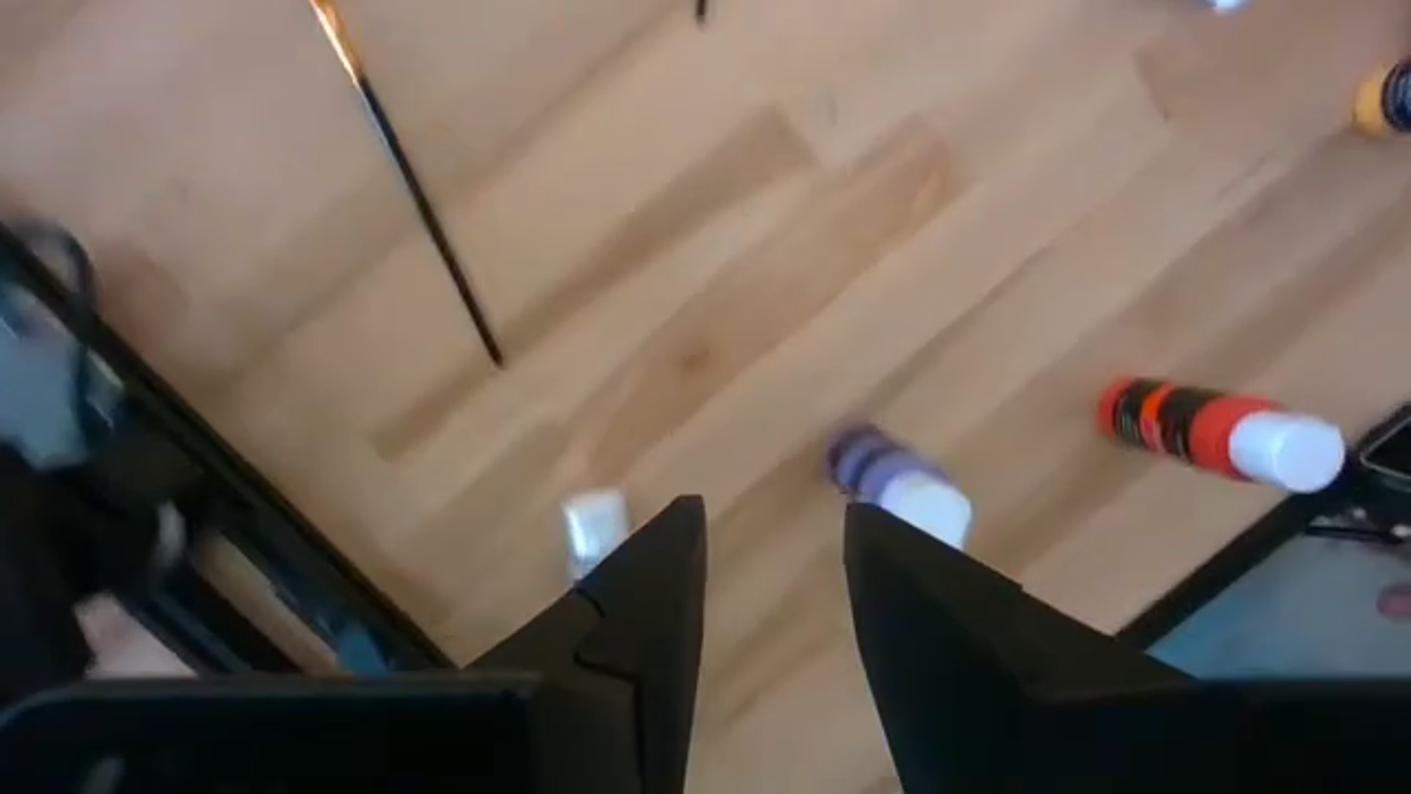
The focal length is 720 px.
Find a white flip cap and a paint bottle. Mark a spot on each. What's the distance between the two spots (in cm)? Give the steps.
White flip cap: at (1286, 444), depth ≈ 25.3 cm
Paint bottle: at (1231, 433), depth ≈ 27.1 cm
Difference in the image plane ≈ 0.8 cm
Depth difference = 27.1 - 25.3 = 1.8 cm
Distance = √(difference in the image plane² + depth difference²) = √(0.8² + 1.8²) = 2.0 cm
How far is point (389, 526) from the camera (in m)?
0.32
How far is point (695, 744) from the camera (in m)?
0.36
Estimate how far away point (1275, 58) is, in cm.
32.8
